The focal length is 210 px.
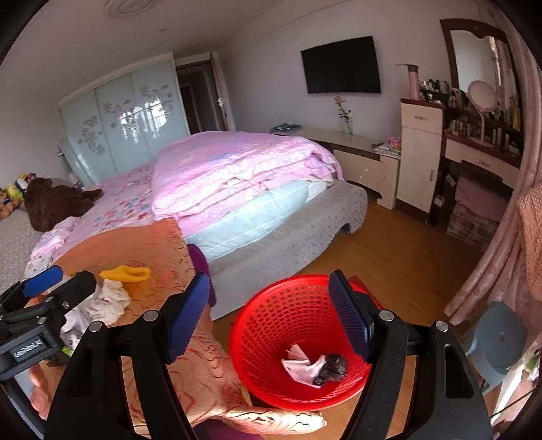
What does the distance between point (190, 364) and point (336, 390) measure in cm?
26.0

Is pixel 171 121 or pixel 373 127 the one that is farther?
pixel 171 121

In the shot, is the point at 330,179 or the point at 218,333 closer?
the point at 218,333

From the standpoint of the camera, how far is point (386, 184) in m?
1.29

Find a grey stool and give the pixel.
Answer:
[501,338]

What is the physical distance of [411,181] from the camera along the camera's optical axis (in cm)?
110.9

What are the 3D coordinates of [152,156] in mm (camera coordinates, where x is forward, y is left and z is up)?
(3105, 2026, 1153)

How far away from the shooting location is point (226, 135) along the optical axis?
1.58 metres

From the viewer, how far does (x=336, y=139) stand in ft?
5.40

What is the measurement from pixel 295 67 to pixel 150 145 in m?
2.63

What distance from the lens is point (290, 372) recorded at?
0.952ft

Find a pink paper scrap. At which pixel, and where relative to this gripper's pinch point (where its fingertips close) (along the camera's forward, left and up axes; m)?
(300, 364), offset (0.171, -0.053, -0.209)

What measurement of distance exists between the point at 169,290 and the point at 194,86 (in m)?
4.22

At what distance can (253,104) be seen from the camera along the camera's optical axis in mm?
3037

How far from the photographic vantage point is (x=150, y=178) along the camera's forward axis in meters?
1.37

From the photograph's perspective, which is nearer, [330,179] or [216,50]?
[330,179]

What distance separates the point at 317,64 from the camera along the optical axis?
159.7cm

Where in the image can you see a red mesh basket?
[298, 342]

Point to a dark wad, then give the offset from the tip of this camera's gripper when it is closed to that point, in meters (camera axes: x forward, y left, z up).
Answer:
(334, 367), offset (0.162, -0.114, -0.219)

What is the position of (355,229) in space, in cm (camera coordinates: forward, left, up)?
(115.2, -50.9, -4.1)

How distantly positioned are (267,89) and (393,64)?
76.00 inches
